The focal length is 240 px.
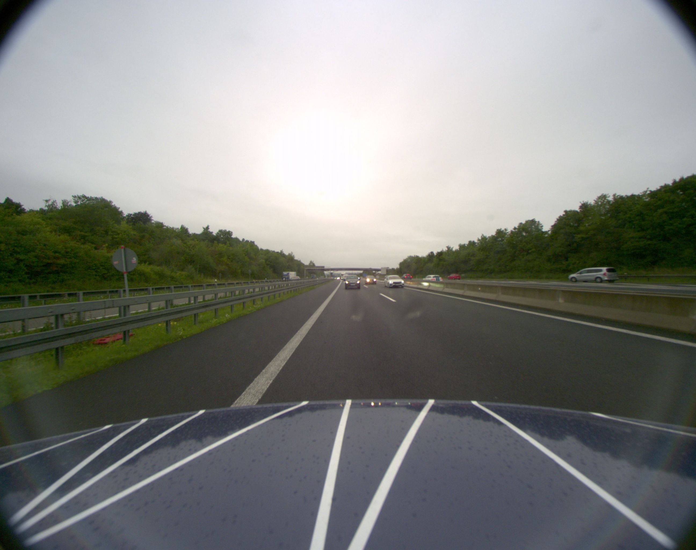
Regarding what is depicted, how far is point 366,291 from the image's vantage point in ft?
79.4

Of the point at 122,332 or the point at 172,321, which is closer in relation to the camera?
the point at 122,332

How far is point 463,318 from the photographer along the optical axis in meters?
8.85

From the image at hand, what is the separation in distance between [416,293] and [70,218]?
6560 centimetres

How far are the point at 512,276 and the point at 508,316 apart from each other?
4974 centimetres

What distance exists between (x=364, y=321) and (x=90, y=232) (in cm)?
6441

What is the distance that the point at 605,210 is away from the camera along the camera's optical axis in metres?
37.6

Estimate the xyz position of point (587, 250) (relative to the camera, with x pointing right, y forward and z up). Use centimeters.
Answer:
(3838, 3941, 432)

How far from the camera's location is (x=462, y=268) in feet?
229

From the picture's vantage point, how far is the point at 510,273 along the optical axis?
170ft

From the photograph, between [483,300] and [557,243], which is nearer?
[483,300]

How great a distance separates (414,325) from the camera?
8.03 metres

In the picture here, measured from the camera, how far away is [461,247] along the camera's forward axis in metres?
77.3

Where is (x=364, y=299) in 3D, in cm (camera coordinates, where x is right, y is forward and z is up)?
(100, 1642, -148)

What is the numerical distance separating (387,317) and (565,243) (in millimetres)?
49329

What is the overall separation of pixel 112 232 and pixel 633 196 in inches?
3614

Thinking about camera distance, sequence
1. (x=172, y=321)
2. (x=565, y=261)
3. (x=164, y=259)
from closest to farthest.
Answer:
(x=172, y=321)
(x=565, y=261)
(x=164, y=259)

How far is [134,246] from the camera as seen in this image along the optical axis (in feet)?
170

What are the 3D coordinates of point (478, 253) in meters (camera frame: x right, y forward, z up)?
(33.56, 63.26, 6.35)

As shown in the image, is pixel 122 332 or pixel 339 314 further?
pixel 339 314

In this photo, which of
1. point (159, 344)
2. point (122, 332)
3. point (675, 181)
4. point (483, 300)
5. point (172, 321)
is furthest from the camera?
point (675, 181)

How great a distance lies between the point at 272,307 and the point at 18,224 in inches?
820

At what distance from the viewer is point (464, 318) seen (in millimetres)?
8775
